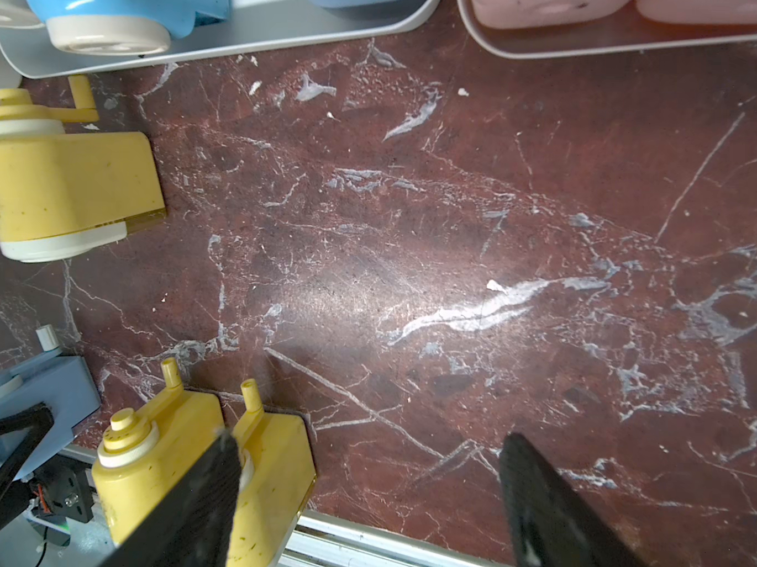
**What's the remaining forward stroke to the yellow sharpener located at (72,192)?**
Around 136 mm forward.

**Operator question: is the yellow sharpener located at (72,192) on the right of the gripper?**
Nope

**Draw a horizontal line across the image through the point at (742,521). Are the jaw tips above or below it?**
In the image, the jaw tips are above the point at (742,521).

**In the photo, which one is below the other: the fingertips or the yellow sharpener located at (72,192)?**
In the photo, the fingertips are below the yellow sharpener located at (72,192).

